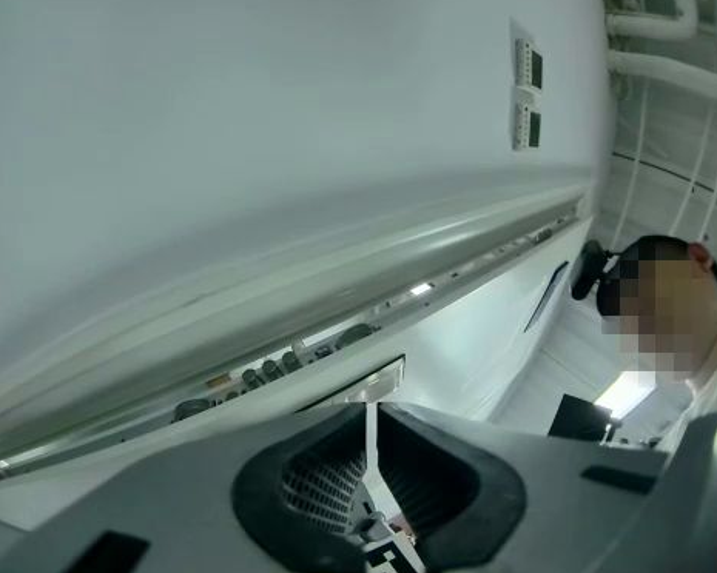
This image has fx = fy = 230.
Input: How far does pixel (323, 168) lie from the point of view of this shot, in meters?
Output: The camera is 0.205 m from pixel (323, 168).
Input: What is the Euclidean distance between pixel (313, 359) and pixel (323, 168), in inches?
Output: 7.8 in or so.
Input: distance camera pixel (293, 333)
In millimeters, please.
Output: The camera is 256 mm from pixel (293, 333).
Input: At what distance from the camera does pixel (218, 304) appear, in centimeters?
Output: About 19.8 cm.
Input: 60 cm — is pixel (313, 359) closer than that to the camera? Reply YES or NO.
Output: YES
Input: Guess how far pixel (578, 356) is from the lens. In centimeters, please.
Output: The depth is 113.3 cm.
